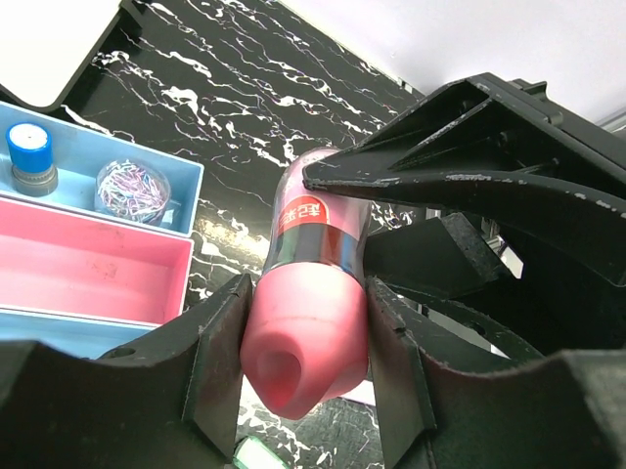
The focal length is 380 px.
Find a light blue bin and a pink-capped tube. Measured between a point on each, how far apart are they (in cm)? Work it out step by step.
Light blue bin: at (81, 150), depth ≈ 32.6 cm
Pink-capped tube: at (305, 337), depth ≈ 11.0 cm
Gap across the image ≈ 22.4 cm
Depth gap = 32.6 - 11.0 = 21.6 cm
Distance = sqrt(gap across the image^2 + depth gap^2) = sqrt(22.4^2 + 21.6^2) = 31.1 cm
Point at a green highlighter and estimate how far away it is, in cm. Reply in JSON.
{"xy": [252, 454], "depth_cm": 33.3}
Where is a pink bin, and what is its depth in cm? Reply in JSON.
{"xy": [68, 264], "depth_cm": 32.4}
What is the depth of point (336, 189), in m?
0.157
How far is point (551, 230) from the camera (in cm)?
10.8
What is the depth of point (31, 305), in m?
0.302
